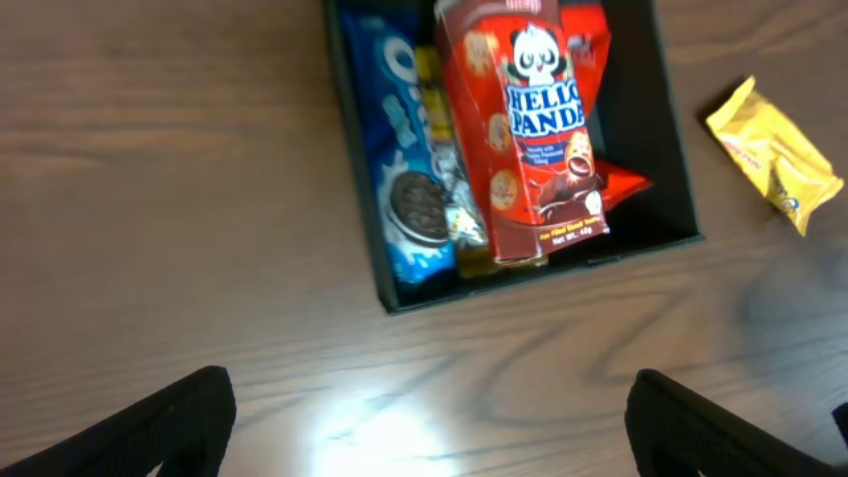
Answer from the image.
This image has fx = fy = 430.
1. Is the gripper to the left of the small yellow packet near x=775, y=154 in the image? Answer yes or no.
yes
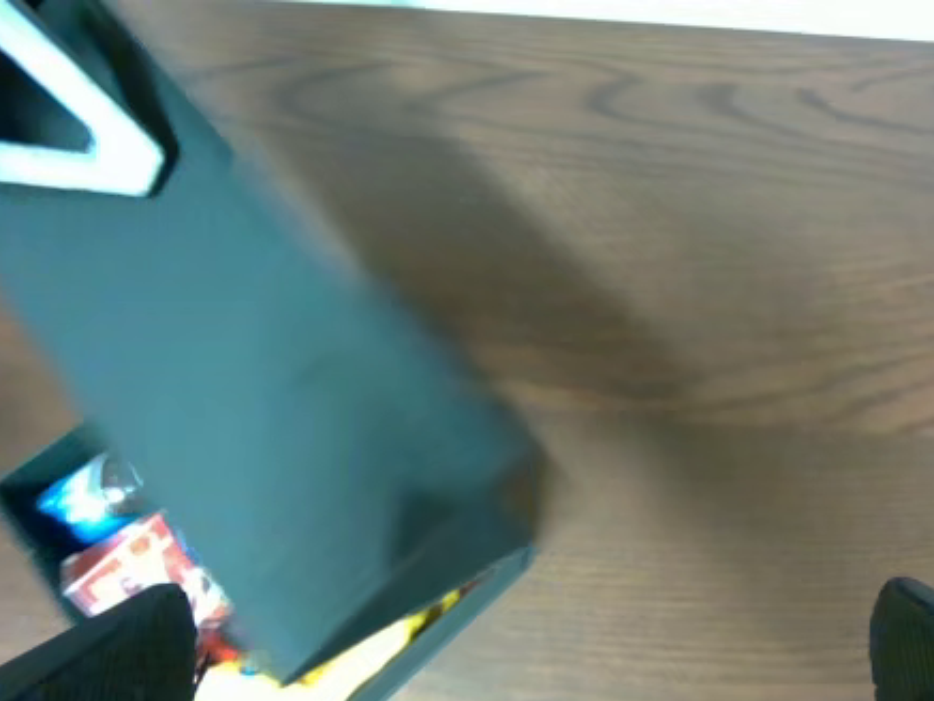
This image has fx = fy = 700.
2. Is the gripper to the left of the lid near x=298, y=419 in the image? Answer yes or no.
no
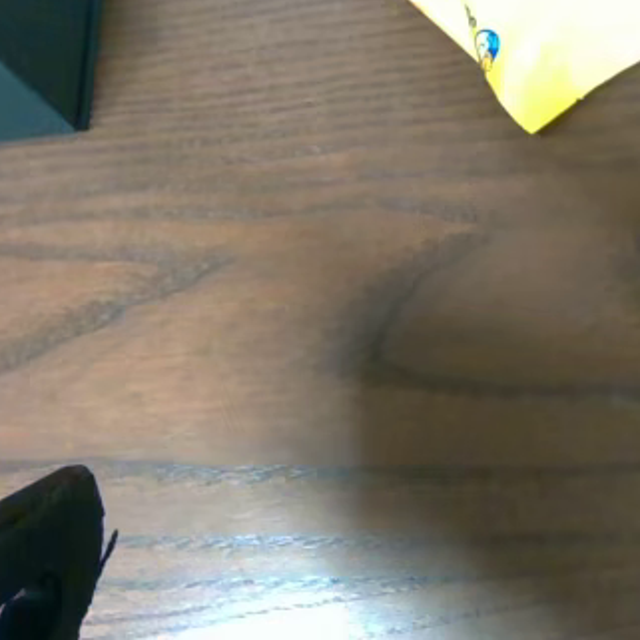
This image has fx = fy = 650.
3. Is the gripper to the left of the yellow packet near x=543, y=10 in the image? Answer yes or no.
yes
